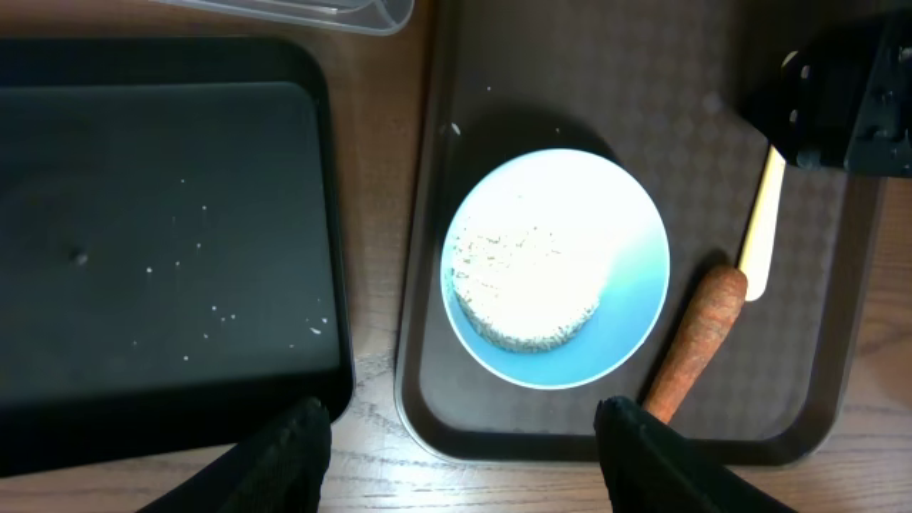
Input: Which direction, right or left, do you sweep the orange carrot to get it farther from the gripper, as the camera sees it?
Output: right
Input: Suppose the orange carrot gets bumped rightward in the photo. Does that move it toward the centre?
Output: no
